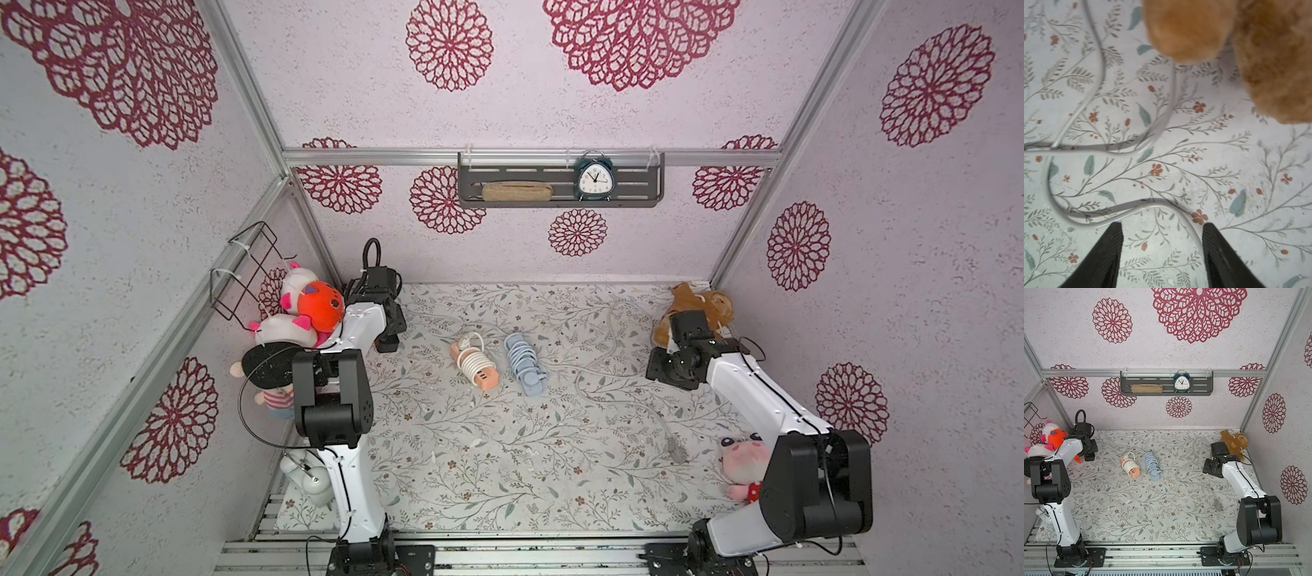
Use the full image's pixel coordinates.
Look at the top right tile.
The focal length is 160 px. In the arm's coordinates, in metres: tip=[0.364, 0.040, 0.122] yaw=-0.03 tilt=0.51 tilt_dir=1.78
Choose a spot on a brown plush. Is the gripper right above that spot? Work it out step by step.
Brown plush: pixel (1295, 70)
Spot straight below the gripper: (1173, 187)
Offset right in the picture ~ 0.081 m
Offset up in the picture ~ 0.093 m
Picture right, in the arm's axes = (cos(yaw), sin(yaw)) = (cos(-0.03), sin(-0.03)) = (1.000, -0.030)
Picture up, in the arm's axes = (-sin(yaw), cos(yaw)) = (0.030, 1.000)
Move = offset right * picture right + offset up * picture up = 0.081 * (1.000, -0.030) + 0.093 * (0.030, 1.000) = (0.084, 0.091) m
Target = tip + move = (0.364, 0.040) + (0.084, 0.091) = (0.448, 0.131) m
Length of the move = sqrt(0.084**2 + 0.091**2) = 0.124 m
Lined up (within 0.02 m)? 0.124 >= 0.02, so no
